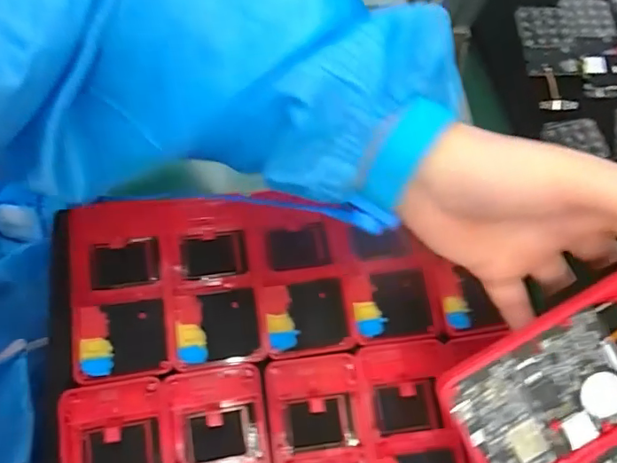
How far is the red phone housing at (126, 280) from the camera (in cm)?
34.7
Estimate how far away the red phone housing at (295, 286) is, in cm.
36.4
